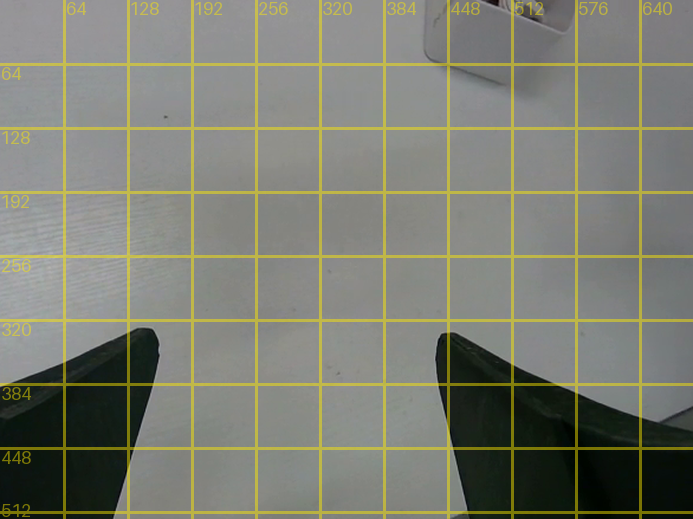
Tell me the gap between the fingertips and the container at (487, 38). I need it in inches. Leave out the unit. 13.8
